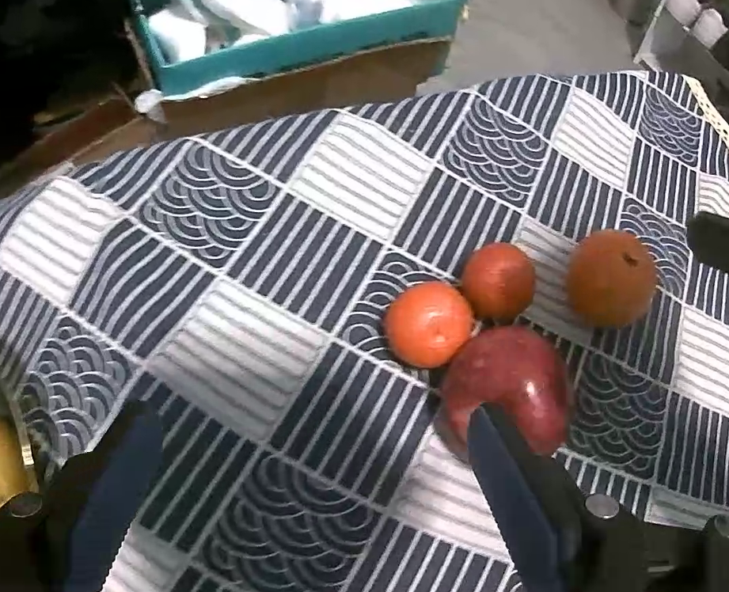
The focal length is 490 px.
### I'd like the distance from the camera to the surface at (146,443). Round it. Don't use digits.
Ten centimetres.

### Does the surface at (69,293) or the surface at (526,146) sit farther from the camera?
The surface at (526,146).

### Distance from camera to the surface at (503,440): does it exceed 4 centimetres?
Yes.

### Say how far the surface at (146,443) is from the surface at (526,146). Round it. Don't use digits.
Thirty-four centimetres.

